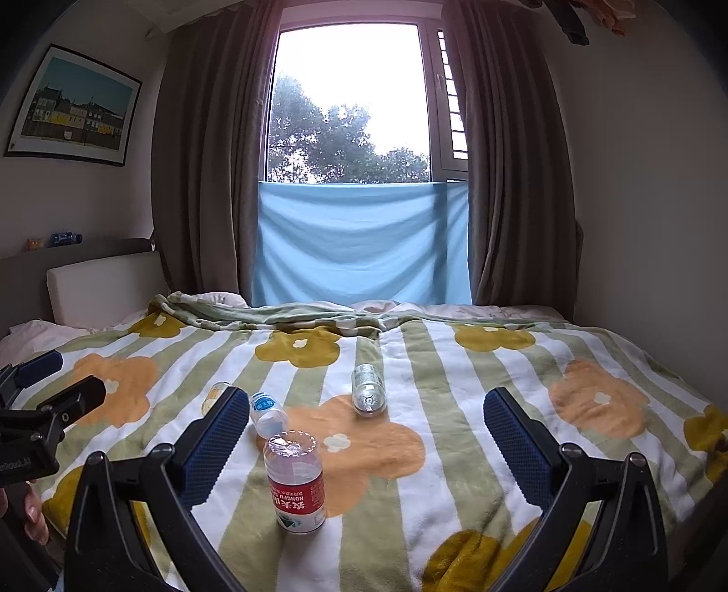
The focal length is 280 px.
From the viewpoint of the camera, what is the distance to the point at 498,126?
1.105 metres

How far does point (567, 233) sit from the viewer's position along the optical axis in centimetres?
126.8

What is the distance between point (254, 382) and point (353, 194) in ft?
3.329

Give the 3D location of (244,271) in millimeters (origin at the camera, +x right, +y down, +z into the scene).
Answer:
(-557, -183, 1229)

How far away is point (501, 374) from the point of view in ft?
1.842

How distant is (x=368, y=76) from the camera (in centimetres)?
120.1

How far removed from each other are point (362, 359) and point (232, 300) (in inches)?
22.87

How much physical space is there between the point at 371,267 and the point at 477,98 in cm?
113.0

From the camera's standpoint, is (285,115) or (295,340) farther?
(285,115)

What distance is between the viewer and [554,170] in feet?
3.903

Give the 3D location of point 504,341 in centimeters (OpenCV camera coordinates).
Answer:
(38.7, 8.4, 68.9)

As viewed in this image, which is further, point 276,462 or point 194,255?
point 194,255

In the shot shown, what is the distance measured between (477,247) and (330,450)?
114.4cm

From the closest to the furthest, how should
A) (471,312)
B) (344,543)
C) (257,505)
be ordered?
(344,543) < (257,505) < (471,312)

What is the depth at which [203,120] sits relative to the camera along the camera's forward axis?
3.309ft

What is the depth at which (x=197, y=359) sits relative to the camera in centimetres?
63.2

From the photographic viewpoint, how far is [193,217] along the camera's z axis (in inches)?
43.37

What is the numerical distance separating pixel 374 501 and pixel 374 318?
24.29 inches

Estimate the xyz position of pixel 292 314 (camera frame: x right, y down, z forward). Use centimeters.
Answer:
(-23.2, 1.3, 90.5)

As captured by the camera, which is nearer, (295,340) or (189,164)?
(295,340)

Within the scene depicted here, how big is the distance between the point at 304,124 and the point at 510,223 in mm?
1206

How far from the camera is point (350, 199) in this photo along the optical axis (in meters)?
1.270

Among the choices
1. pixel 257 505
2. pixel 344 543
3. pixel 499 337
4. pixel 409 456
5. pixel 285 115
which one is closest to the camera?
pixel 344 543
